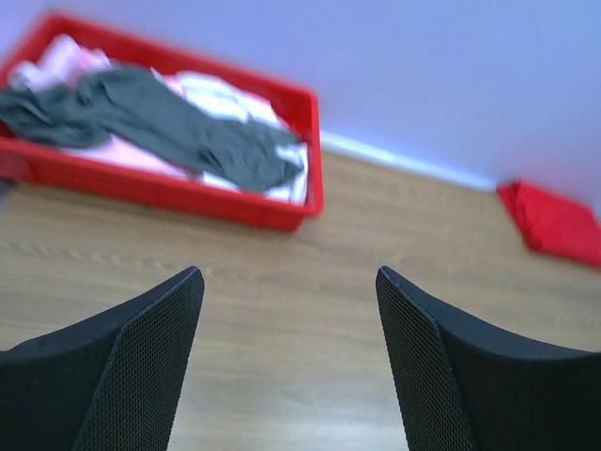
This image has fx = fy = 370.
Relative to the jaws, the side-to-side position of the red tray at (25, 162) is 31.8 centimetres to the left.
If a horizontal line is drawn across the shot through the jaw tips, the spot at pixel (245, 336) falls below it.
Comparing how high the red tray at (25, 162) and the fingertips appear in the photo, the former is higher.
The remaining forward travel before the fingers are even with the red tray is 25.3 centimetres.
